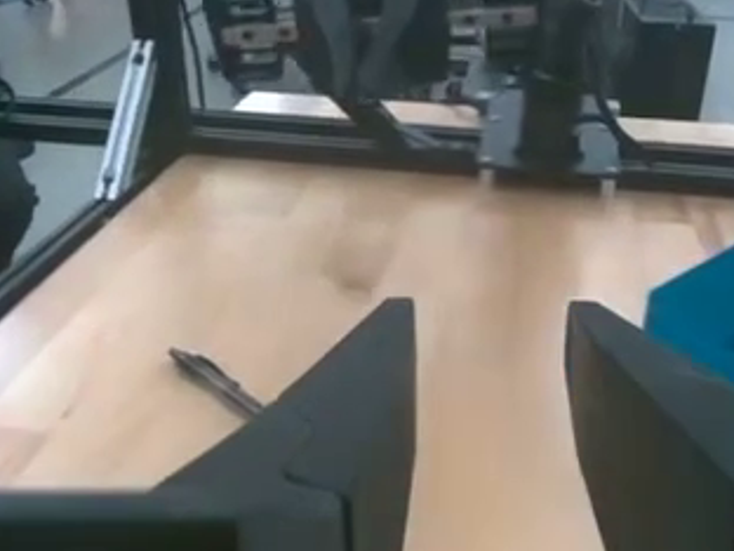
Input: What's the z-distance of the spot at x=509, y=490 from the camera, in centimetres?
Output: 38.1 cm
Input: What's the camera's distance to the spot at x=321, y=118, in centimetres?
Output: 77.0 cm
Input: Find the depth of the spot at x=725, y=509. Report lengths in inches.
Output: 2.5 in
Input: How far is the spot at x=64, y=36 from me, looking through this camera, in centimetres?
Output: 360.6 cm
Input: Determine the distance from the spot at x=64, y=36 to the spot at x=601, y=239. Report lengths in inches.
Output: 141.0 in
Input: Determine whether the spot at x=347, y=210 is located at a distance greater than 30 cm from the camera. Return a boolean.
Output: true
